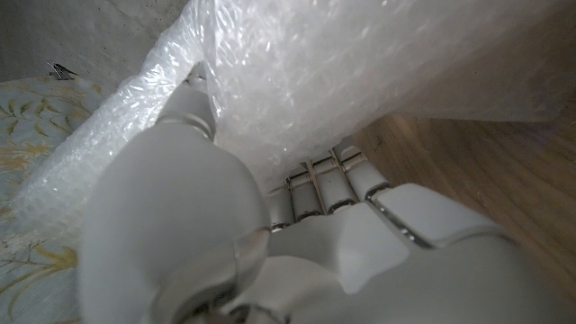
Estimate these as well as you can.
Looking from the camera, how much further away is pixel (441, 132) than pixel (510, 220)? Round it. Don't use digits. nine centimetres
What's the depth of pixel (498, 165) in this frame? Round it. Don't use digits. sixteen centimetres
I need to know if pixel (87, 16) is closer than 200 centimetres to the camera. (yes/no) yes
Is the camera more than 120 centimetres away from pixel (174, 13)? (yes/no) no
